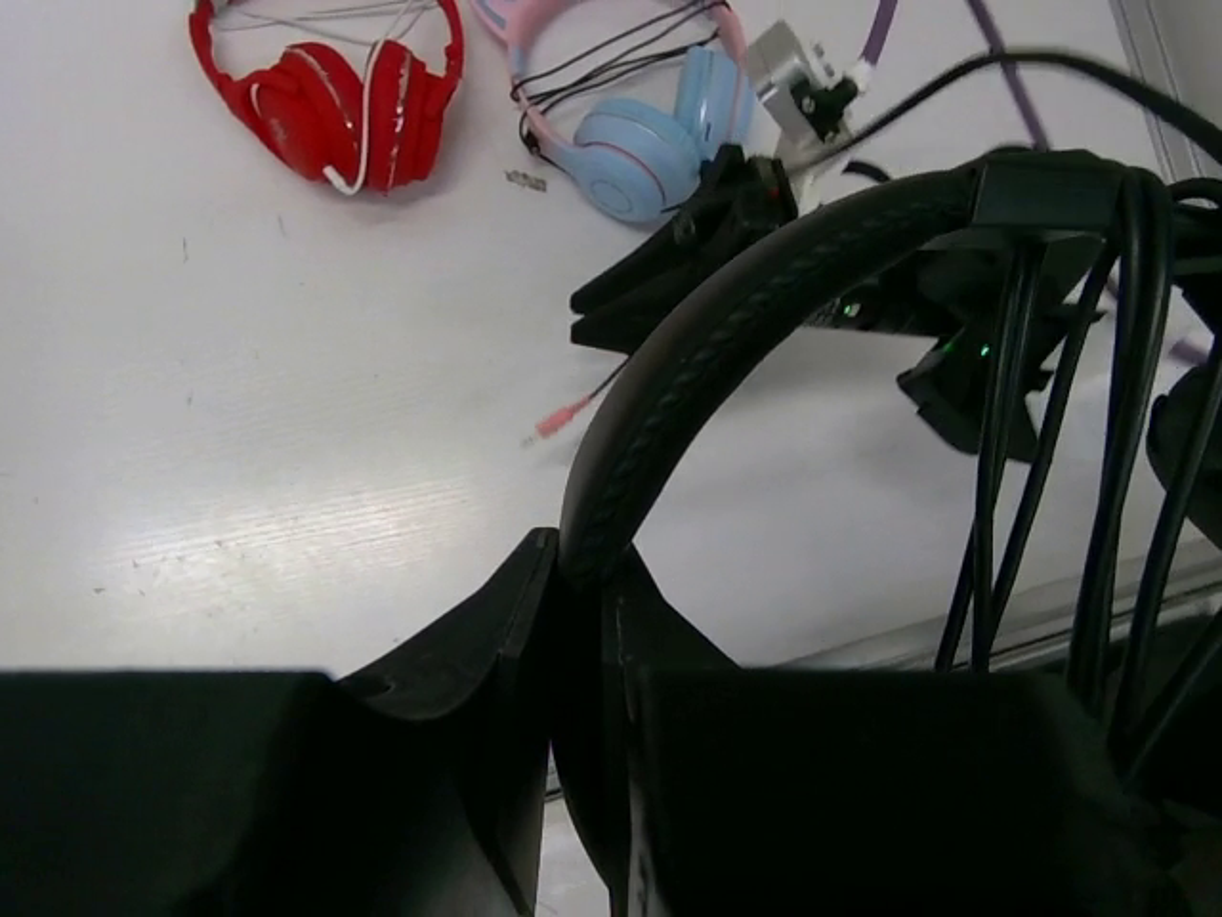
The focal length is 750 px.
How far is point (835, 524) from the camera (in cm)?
56.0
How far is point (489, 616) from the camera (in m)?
0.10
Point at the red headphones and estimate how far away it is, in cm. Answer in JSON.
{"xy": [308, 104], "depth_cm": 45.3}
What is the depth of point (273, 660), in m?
0.48
